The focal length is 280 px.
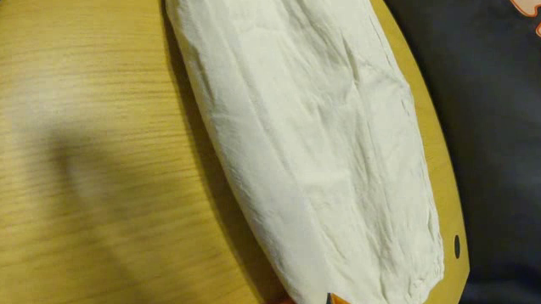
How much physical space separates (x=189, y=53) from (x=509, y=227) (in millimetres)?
768

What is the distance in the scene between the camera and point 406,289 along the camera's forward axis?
0.20 m

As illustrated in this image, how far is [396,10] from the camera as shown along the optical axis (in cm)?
68.4

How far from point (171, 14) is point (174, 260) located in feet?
0.48

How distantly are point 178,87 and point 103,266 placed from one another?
10.1 cm

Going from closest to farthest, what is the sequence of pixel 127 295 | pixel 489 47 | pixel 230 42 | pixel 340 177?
1. pixel 127 295
2. pixel 230 42
3. pixel 340 177
4. pixel 489 47

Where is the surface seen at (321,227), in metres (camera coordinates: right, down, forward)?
(0.031, 0.053, 0.162)

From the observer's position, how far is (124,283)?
3.47 inches

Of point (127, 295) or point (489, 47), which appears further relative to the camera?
point (489, 47)

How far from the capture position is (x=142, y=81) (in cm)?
12.1

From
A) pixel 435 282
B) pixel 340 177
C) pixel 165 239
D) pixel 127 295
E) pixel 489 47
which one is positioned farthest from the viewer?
pixel 489 47

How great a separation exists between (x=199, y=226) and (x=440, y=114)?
0.71 metres

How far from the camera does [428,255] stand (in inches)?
10.58

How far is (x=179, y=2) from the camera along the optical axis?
0.13 meters

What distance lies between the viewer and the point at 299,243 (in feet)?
0.44

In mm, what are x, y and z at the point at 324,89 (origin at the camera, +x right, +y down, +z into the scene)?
(40, -56, 205)

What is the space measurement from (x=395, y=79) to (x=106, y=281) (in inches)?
15.66

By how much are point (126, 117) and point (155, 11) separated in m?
0.08

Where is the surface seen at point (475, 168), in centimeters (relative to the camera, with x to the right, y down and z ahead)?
(51.5, 3.3, 54.9)

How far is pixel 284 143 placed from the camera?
0.17 metres

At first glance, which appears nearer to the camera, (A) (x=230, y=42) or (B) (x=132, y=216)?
(B) (x=132, y=216)

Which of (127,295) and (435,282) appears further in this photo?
(435,282)

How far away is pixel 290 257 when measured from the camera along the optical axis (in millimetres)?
128
